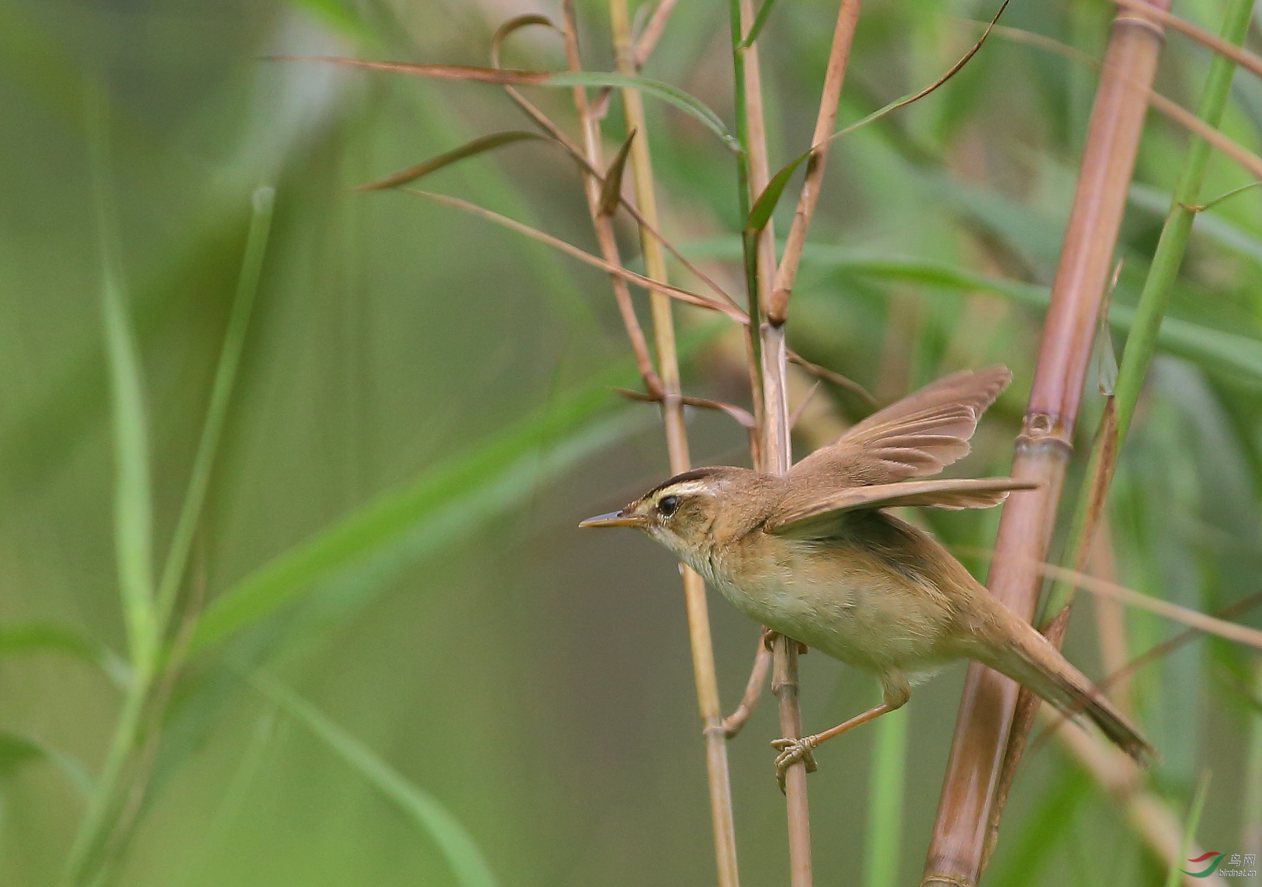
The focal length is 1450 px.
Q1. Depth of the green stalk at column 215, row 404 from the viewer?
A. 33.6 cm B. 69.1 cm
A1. A

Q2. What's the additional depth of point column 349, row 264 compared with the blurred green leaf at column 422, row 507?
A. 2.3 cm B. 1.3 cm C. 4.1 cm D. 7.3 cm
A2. D

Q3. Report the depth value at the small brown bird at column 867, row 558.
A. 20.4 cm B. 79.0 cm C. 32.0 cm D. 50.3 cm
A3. C

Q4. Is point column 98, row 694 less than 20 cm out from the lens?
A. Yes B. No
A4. B

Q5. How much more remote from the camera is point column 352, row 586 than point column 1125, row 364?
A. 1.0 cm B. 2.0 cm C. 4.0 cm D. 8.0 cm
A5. D

